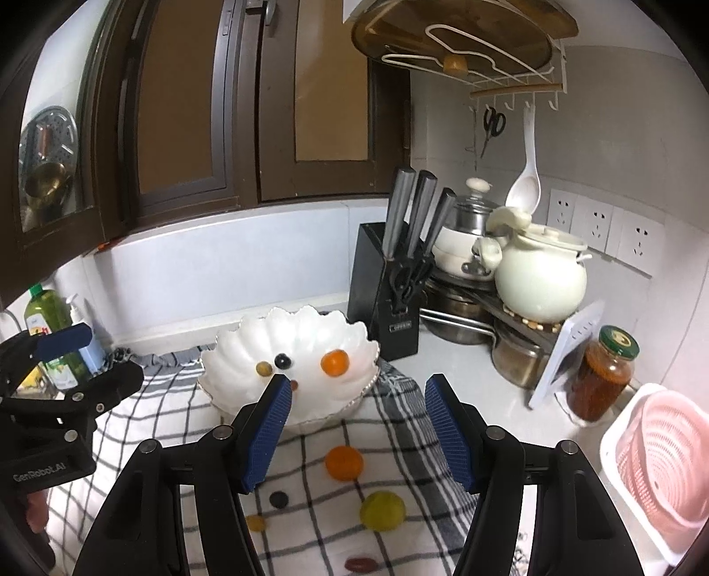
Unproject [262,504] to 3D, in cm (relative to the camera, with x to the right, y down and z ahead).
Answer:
(-11.3, 23.3, 24.3)

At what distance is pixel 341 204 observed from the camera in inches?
21.46

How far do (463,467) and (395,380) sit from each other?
14.78 inches

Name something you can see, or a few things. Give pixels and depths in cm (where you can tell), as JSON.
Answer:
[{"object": "basket", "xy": [660, 465]}, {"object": "bowl", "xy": [248, 355], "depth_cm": 46.7}, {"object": "cloth", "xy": [310, 496], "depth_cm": 25.9}]

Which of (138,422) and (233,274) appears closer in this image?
(138,422)

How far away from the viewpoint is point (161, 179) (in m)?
0.467

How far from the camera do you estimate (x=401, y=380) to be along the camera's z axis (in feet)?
1.421

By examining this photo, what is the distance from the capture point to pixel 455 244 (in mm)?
476

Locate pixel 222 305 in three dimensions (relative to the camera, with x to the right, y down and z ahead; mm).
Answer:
(-283, 1, 518)

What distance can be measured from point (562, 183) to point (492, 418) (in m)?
0.456

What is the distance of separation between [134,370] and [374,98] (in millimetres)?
663

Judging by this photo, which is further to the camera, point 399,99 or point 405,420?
point 399,99

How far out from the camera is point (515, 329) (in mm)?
393

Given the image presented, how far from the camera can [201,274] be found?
18.56 inches

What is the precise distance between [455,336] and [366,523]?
399mm

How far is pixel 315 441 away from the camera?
1.093 ft

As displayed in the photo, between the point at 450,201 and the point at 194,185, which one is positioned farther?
the point at 194,185

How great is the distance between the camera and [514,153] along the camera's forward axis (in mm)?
384
